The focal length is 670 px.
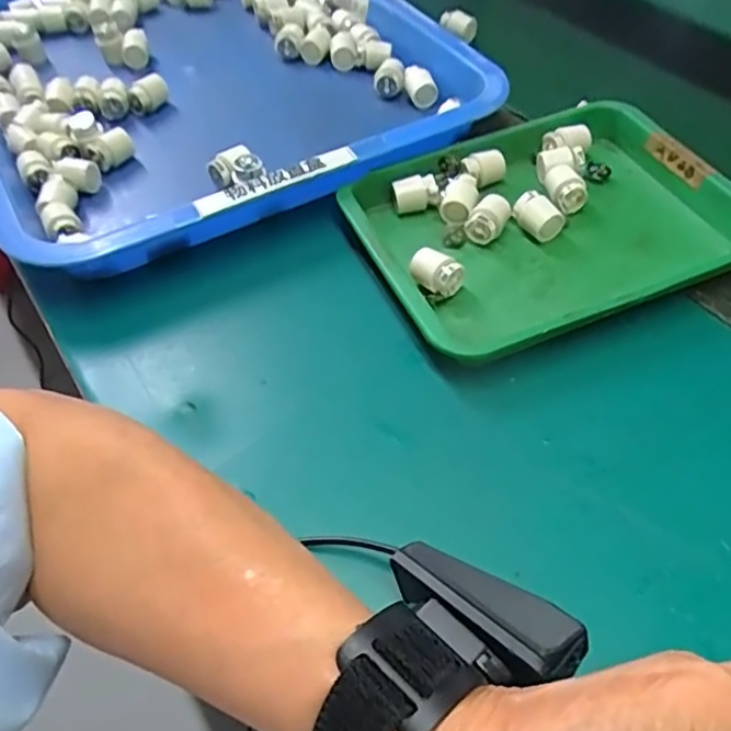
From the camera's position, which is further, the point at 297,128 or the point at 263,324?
the point at 297,128

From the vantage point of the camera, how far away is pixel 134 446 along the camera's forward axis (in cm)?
24.8

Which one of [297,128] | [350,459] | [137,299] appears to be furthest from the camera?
[297,128]

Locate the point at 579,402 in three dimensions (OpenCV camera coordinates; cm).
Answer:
(10.7, 1.9, 33.3)

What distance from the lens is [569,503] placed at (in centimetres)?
29.8

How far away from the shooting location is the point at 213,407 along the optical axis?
342 millimetres

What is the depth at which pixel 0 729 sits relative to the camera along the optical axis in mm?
216

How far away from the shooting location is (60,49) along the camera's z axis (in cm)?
60.4

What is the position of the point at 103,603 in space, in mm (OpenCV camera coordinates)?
(-87, 79, 221)

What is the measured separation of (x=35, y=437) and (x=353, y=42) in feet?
1.367

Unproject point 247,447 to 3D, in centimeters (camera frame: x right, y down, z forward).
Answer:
(-5.7, 4.0, 32.2)

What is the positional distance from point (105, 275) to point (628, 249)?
1.017 ft

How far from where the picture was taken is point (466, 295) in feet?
1.250

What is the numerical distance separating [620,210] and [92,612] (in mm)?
371

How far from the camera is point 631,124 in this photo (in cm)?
45.8

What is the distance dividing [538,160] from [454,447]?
0.731ft

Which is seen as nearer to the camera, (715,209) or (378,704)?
(378,704)

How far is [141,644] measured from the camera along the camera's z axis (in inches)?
8.63

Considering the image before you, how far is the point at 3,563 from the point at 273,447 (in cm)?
12.8

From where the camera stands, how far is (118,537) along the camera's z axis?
0.751 feet

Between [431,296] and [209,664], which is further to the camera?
[431,296]

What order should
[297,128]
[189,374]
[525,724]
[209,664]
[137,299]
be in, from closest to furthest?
[525,724]
[209,664]
[189,374]
[137,299]
[297,128]

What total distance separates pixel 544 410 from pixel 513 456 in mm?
32
